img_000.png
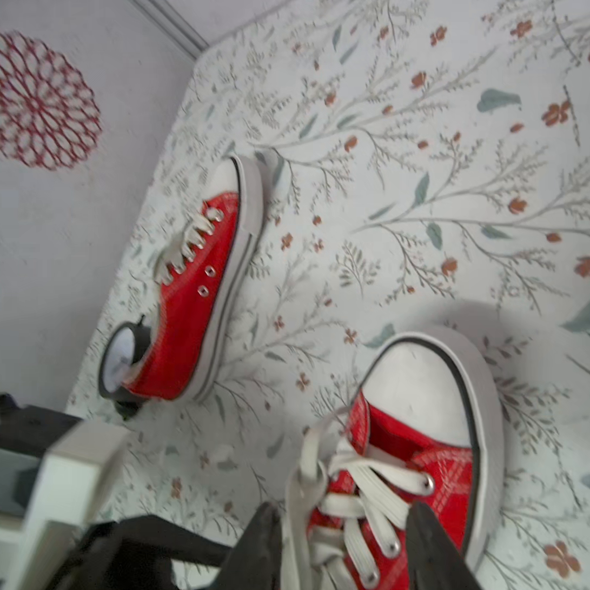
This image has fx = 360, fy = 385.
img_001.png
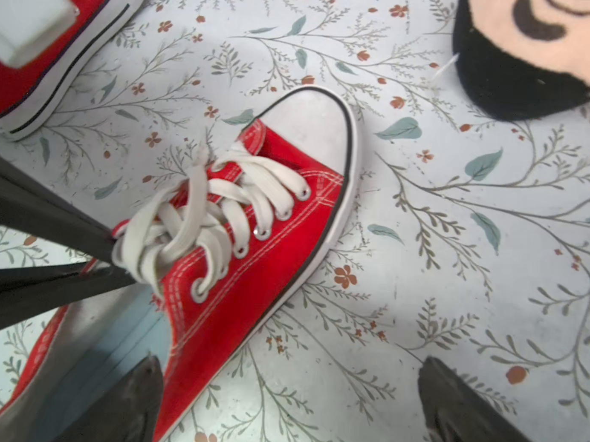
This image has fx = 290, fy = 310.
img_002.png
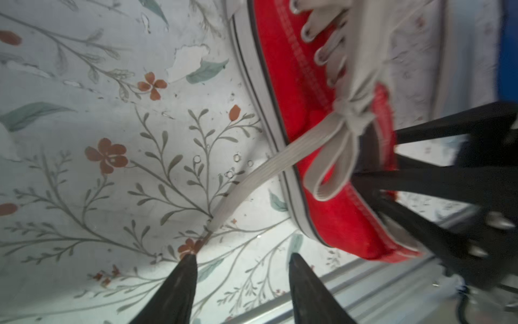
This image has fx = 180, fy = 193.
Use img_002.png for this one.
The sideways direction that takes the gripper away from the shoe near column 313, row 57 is left.
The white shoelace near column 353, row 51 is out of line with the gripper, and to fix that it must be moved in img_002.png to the left.
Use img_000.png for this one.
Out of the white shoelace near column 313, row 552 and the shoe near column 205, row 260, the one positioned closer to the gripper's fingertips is the white shoelace.
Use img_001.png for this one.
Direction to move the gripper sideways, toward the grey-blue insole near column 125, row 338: left.
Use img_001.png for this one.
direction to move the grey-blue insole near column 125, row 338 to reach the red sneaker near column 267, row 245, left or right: right
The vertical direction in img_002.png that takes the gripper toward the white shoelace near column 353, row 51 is up.
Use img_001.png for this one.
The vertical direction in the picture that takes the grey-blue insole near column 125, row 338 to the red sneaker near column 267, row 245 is up.
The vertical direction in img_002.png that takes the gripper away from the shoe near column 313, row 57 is down.
